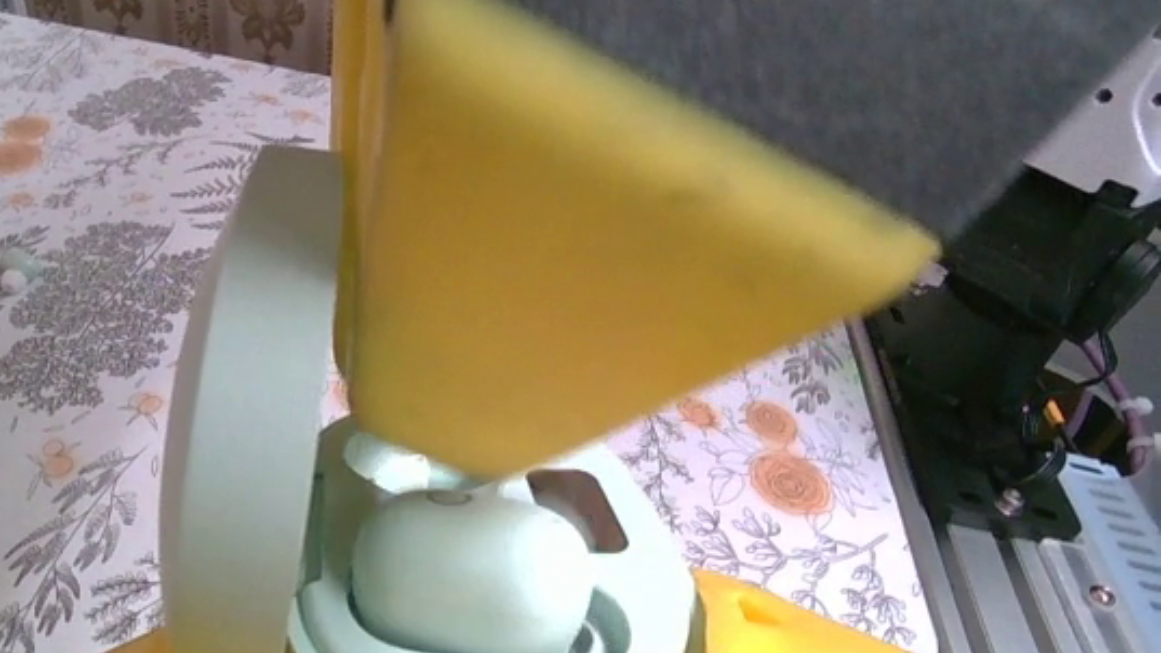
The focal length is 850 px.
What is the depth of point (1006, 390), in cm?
43.2
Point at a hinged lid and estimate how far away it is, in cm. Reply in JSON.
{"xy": [256, 353], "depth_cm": 5.3}
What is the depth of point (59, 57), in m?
0.650
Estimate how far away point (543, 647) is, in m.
0.063
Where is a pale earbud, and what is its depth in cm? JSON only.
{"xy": [461, 574], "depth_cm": 6.3}
